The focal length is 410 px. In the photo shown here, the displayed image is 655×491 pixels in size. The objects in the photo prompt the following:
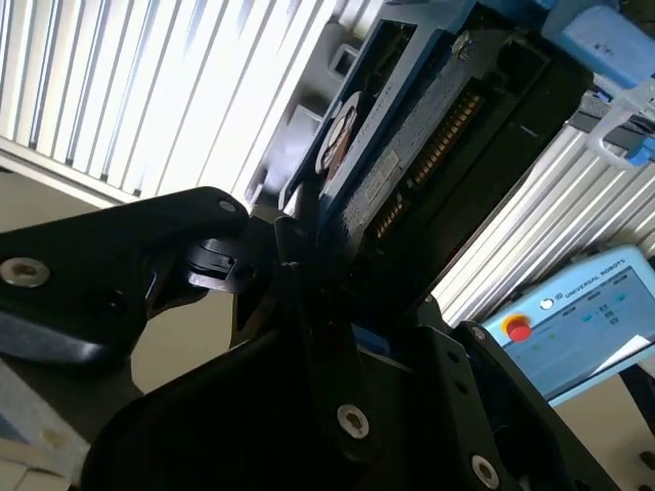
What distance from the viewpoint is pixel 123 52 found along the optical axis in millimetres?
409

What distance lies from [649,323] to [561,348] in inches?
4.86

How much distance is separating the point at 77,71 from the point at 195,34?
0.135 meters

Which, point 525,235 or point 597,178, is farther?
point 525,235

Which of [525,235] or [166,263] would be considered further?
[525,235]

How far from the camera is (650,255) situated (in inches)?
20.88

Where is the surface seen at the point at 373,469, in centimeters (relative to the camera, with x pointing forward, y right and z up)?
(6.9, 0.8, -3.8)

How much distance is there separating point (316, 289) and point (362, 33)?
1.222 ft

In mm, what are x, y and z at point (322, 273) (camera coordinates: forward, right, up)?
(106, -1, -8)

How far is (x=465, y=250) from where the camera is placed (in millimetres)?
101

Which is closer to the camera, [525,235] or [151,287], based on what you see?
[151,287]

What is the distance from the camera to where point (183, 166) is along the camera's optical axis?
0.472 metres

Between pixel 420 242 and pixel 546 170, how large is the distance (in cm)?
43.9

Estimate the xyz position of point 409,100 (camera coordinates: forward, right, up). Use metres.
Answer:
(0.114, 0.024, 0.040)

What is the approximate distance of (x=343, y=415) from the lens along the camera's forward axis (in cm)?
6.8

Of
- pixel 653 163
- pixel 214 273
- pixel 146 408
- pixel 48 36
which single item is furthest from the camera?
pixel 653 163

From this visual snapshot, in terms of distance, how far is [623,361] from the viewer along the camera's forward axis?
599 millimetres

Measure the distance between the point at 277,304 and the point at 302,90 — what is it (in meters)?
0.366

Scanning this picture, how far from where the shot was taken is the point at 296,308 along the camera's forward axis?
0.088 meters

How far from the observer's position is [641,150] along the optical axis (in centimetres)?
29.4

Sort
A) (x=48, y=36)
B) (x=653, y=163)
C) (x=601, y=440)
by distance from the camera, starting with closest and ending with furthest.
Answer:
(x=48, y=36), (x=653, y=163), (x=601, y=440)

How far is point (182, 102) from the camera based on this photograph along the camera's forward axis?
434mm

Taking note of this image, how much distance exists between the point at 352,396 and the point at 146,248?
0.051 meters
